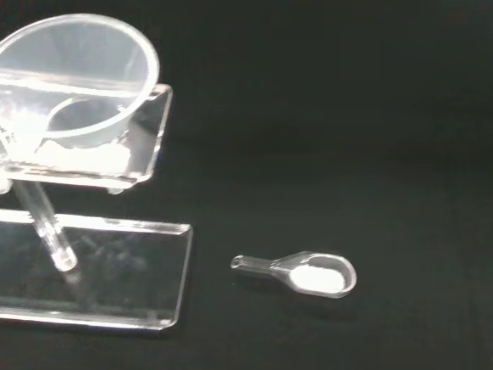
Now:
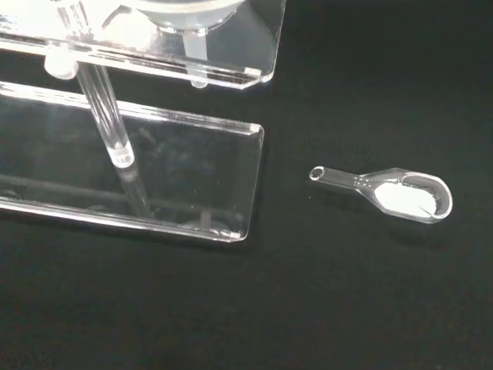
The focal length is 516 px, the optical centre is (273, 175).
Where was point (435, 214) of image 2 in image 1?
[343, 289]
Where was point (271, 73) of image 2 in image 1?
[149, 173]
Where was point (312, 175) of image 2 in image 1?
[233, 263]
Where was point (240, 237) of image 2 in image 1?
[169, 323]
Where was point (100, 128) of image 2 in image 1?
[42, 236]
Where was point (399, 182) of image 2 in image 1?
[308, 264]
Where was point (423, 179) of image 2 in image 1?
[328, 259]
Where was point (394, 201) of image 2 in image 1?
[307, 281]
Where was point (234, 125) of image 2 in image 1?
[166, 227]
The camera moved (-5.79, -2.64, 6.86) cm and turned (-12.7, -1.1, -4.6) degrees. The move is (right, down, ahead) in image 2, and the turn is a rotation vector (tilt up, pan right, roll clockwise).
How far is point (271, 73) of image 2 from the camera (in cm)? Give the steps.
Match in image 1: (149, 173)
Lens distortion: small
Without the rotation = (149, 173) rotated by (12.7, 1.1, 4.6) degrees = (161, 47)
Disparity in x = 161 - 271 = -110 px
Pixels from centre = 161 - 273 = -112 px
Depth = (focal length · move right - pixels from centre · move ahead) / disparity = (516 · (-5.79) - (-112) · 6.86) / (-110) = (-2987.64 - (-768.32)) / (-110) = -2219.32 / (-110) = 20.2 cm
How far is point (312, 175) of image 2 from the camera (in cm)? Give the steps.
Match in image 1: (233, 263)
Lens distortion: small
Without the rotation = (233, 263) rotated by (12.7, 1.1, 4.6) degrees = (241, 145)
Disparity in x = 241 - 312 = -71 px
Pixels from centre = 241 - 273 = -32 px
Depth = (focal length · move right - pixels from centre · move ahead) / disparity = (516 · (-5.79) - (-32) · 6.86) / (-71) = (-2987.64 - (-219.52)) / (-71) = -2768.12 / (-71) = 39.0 cm
